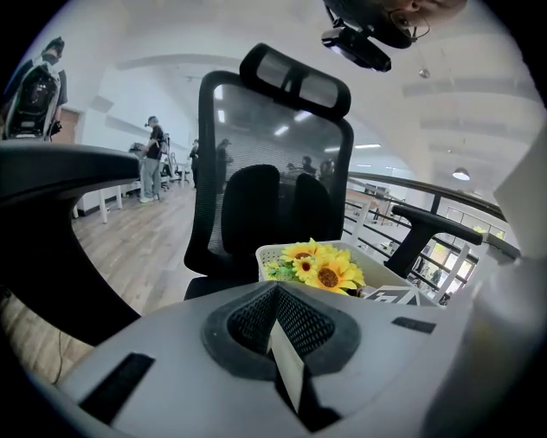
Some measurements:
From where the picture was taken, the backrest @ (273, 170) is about 30.7 cm away.
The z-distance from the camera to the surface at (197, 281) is 28.5 cm.
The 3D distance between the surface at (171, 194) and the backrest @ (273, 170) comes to 323.7 cm.
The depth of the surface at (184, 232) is 125.3 cm.
